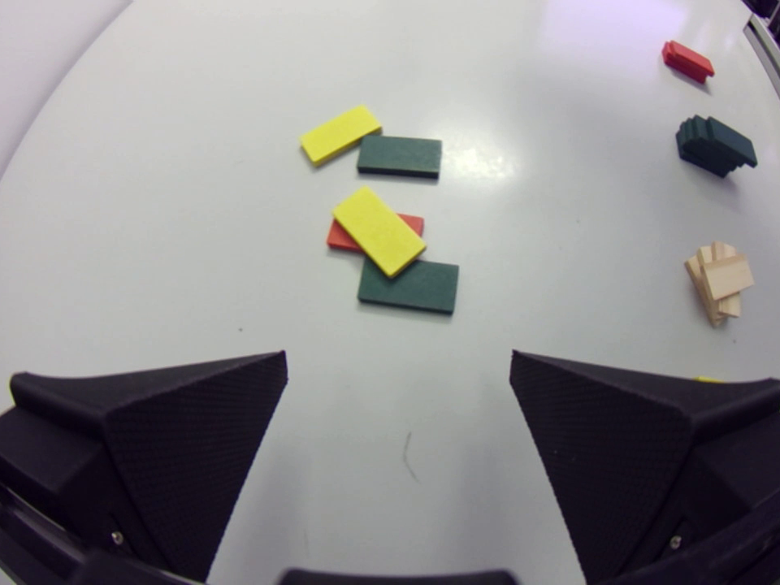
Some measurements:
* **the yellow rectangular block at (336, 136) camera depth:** 18.8 cm
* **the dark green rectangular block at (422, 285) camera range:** 15.8 cm
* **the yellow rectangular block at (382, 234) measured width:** 2.1 cm
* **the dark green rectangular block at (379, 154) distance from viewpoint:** 18.2 cm
